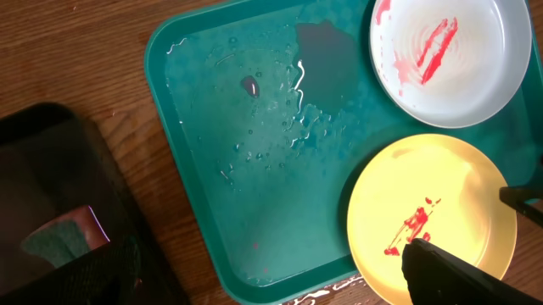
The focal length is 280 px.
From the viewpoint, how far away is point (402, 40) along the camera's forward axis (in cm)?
29.8

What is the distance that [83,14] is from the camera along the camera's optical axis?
0.850ft

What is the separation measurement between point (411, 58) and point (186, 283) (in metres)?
0.342

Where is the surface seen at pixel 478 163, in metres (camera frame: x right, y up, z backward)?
(0.224, -0.011, -0.295)

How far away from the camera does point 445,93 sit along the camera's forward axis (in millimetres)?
307

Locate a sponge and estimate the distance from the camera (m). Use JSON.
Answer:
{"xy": [59, 241], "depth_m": 0.238}

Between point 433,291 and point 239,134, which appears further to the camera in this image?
point 239,134

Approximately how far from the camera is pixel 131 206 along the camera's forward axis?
0.266 m

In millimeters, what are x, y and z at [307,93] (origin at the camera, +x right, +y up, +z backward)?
(37, 62, -289)

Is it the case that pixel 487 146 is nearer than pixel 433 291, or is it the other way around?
pixel 433 291

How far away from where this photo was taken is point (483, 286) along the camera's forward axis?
2.41 inches

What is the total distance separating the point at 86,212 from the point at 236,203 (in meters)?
0.143

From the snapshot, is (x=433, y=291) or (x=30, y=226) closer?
(x=433, y=291)

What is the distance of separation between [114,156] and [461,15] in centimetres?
40.2

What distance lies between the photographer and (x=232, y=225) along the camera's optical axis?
28.6 cm

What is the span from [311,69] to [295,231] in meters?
0.173

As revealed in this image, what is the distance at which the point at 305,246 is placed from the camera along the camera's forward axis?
29.7cm

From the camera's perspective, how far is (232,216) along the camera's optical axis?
0.285m
